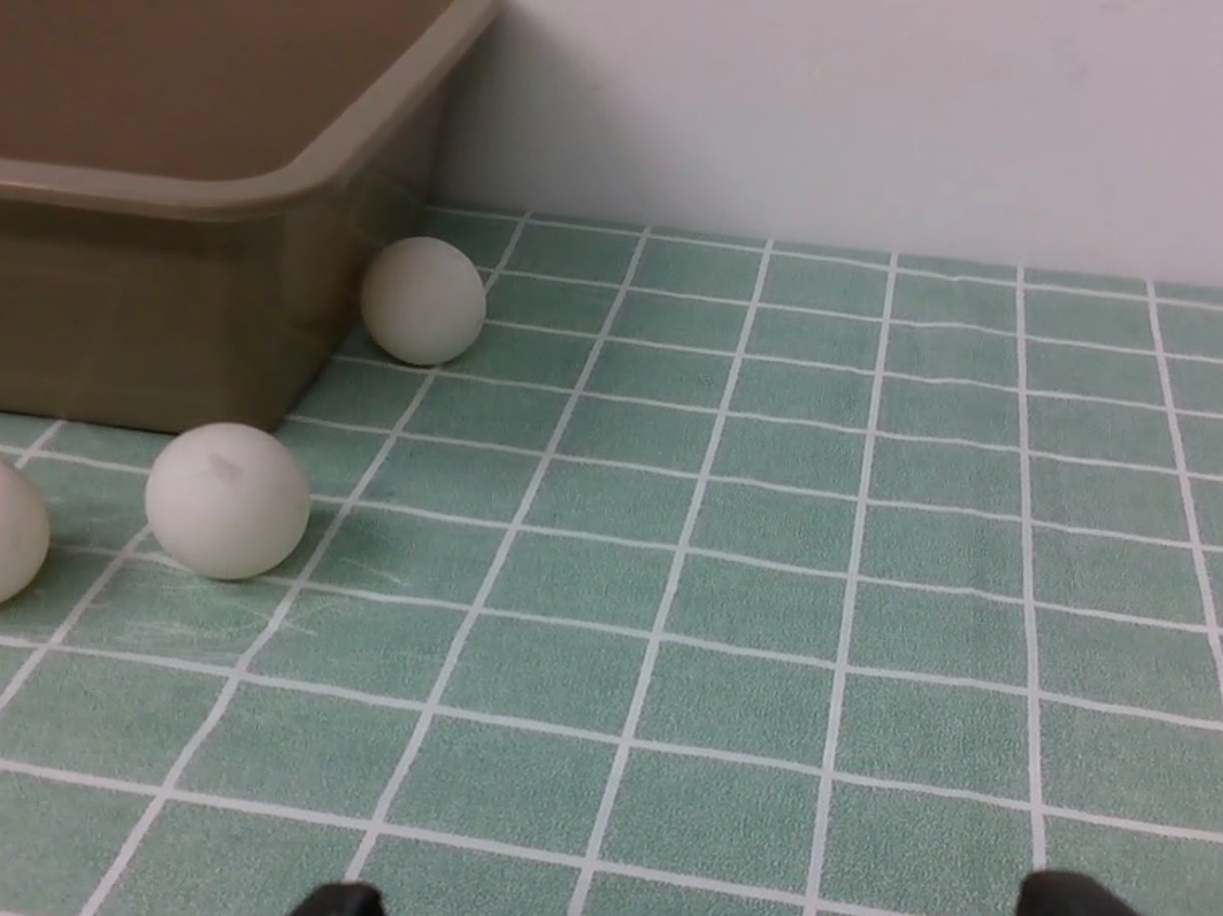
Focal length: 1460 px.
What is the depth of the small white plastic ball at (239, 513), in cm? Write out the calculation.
Real size ~ 3.9 cm
Endpoints: (169, 443), (284, 558)
Apparent size = sqrt((284 - 169)**2 + (558 - 443)**2) = 163 px
Depth = focal length * real size / apparent size = 1460 * 3.9 / 163 = 34.9 cm
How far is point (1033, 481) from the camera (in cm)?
43.0
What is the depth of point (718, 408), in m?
0.454
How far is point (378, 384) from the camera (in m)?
0.454
